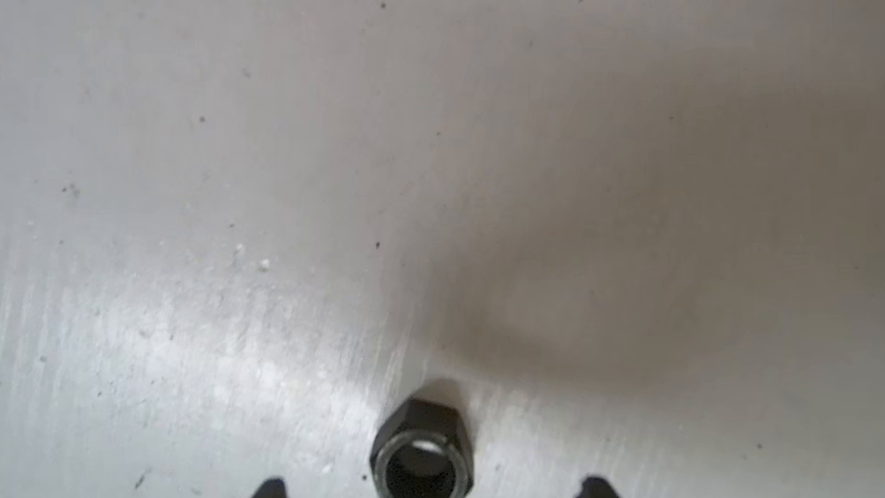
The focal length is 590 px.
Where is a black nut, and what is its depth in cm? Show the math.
Pixel: (423, 450)
Edge pixels: (372, 447), (472, 475)
Size in the image = √((472 - 372)² + (475 - 447)²) = 104 px
Real size ≈ 2.2 cm
Distance from the camera = focal length × real size / size in the image = 590 × 2.2 / 104 = 12.5 cm
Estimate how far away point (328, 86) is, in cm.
13.1
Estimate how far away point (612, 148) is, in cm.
13.1
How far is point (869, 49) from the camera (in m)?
0.128
